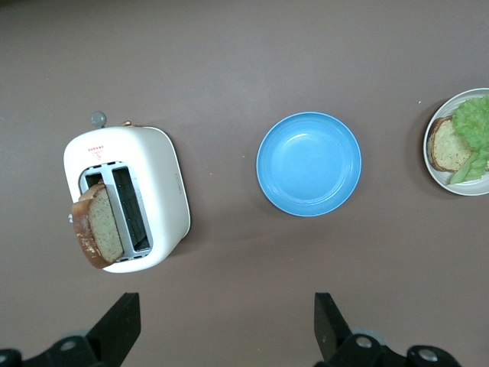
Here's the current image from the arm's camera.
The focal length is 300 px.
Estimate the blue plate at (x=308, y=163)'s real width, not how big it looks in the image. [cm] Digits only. 20.1
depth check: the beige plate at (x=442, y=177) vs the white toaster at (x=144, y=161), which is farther beige plate
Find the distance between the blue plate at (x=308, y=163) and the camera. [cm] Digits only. 57.9
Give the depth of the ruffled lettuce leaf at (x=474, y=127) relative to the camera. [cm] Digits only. 54.3
